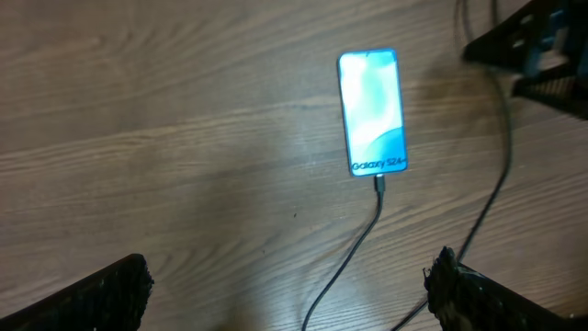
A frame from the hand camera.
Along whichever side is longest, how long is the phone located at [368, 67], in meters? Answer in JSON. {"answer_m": 0.157}
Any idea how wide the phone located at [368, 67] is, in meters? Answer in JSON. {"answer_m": 0.077}
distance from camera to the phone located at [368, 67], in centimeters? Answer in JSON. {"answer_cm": 38.1}
